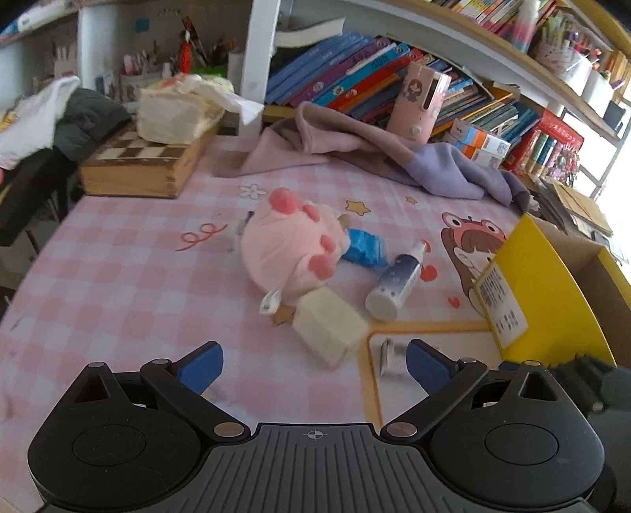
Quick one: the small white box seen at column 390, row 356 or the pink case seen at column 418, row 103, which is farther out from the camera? the pink case
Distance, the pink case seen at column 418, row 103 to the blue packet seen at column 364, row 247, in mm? around 337 millimetres
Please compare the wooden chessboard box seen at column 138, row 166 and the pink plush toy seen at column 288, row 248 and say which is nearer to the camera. the pink plush toy
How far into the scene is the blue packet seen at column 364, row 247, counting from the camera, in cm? around 30.7 centimetres
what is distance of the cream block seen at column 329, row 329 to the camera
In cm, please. around 20.9 centimetres
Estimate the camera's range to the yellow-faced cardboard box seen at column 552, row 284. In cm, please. around 21.0 centimetres
